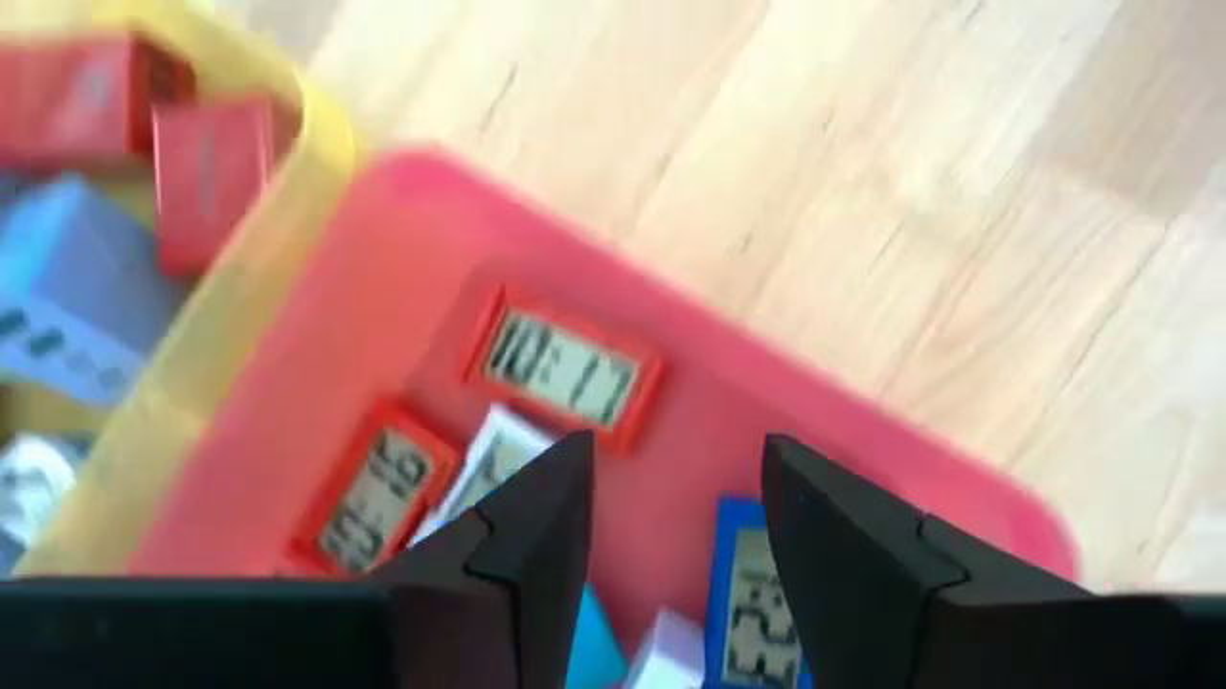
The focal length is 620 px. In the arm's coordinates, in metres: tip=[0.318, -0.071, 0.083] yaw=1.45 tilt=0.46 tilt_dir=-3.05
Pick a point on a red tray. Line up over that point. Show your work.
Red tray: at (431, 238)
Spot straight below the gripper: (680, 437)
Offset right in the picture ~ -0.074 m
Offset up in the picture ~ 0.061 m
Picture right, in the arm's axes = (cos(yaw), sin(yaw)) = (cos(1.45), sin(1.45)) = (0.121, 0.993)
Picture up, in the arm's axes = (-sin(yaw), cos(yaw)) = (-0.993, 0.121)
Move = offset right * picture right + offset up * picture up = -0.074 * (0.121, 0.993) + 0.061 * (-0.993, 0.121) = (-0.070, -0.066) m
Goal = tip + move = (0.318, -0.071) + (-0.070, -0.066) = (0.248, -0.137) m
Length of the move = sqrt((-0.070)**2 + (-0.066)**2) = 0.096 m
Lined up before moving (within 0.02 m)? 0.096 >= 0.02, so no
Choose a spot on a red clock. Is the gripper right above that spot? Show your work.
Red clock: at (550, 362)
Spot straight below the gripper: (680, 437)
Offset right in the picture ~ -0.040 m
Offset up in the picture ~ 0.023 m
Picture right, in the arm's axes = (cos(yaw), sin(yaw)) = (cos(1.45), sin(1.45)) = (0.121, 0.993)
Picture up, in the arm's axes = (-sin(yaw), cos(yaw)) = (-0.993, 0.121)
Move = offset right * picture right + offset up * picture up = -0.040 * (0.121, 0.993) + 0.023 * (-0.993, 0.121) = (-0.028, -0.037) m
Goal = tip + move = (0.318, -0.071) + (-0.028, -0.037) = (0.290, -0.108) m
Length of the move = sqrt((-0.028)**2 + (-0.037)**2) = 0.046 m
Lined up (within 0.02 m)? 0.046 >= 0.02, so no
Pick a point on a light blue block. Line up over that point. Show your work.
Light blue block: at (90, 299)
Spot straight below the gripper: (680, 437)
Offset right in the picture ~ -0.173 m
Offset up in the picture ~ 0.042 m
Picture right, in the arm's axes = (cos(yaw), sin(yaw)) = (cos(1.45), sin(1.45)) = (0.121, 0.993)
Picture up, in the arm's axes = (-sin(yaw), cos(yaw)) = (-0.993, 0.121)
Move = offset right * picture right + offset up * picture up = -0.173 * (0.121, 0.993) + 0.042 * (-0.993, 0.121) = (-0.063, -0.167) m
Goal = tip + move = (0.318, -0.071) + (-0.063, -0.167) = (0.255, -0.238) m
Length of the move = sqrt((-0.063)**2 + (-0.167)**2) = 0.178 m
Lined up before moving (within 0.02 m)? 0.178 >= 0.02, so no
